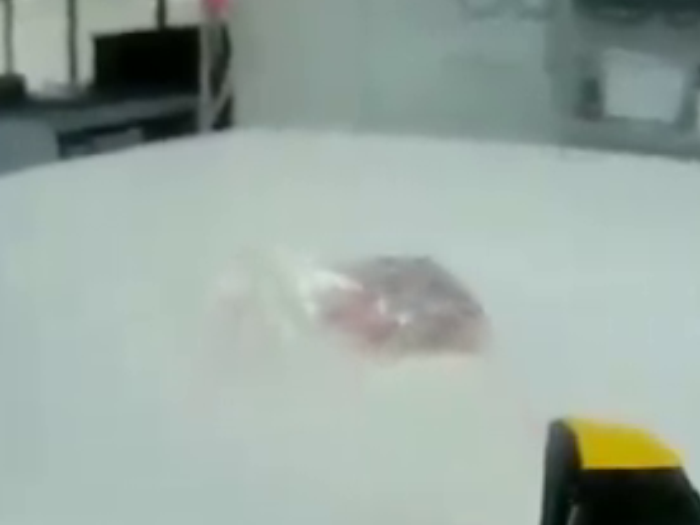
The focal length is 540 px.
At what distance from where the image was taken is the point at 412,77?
250.6 centimetres

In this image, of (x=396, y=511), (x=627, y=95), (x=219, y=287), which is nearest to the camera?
(x=396, y=511)

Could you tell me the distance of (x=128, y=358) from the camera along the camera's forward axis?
228 millimetres

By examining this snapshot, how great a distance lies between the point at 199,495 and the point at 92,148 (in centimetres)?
224.1

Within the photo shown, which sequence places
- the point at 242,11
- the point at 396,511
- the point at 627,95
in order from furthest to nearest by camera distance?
1. the point at 242,11
2. the point at 627,95
3. the point at 396,511

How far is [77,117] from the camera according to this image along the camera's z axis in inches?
76.98

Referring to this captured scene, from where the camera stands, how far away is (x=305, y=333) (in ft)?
0.877

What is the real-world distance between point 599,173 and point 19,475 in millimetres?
759

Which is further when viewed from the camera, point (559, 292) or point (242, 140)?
point (242, 140)

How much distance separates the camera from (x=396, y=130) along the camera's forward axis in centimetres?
259.8

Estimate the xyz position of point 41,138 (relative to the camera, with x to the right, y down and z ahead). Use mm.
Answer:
(-1236, -481, 1866)

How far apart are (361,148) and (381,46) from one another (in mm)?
1858

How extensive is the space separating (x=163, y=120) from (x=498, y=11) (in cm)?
171.4

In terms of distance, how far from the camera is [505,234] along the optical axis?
0.437m

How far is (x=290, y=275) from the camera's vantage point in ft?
1.117

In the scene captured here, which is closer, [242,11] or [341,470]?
[341,470]

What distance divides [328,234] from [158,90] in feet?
8.131

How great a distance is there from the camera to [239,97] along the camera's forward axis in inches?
106.62

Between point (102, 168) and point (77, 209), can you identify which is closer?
point (77, 209)

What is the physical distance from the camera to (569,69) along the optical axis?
2065 millimetres

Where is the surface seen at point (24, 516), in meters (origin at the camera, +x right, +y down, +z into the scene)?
(-0.094, 0.084, 0.131)

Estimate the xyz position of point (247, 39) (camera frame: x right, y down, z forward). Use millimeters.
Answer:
(-515, -1165, 2598)

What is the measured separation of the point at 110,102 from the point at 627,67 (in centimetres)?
227.1
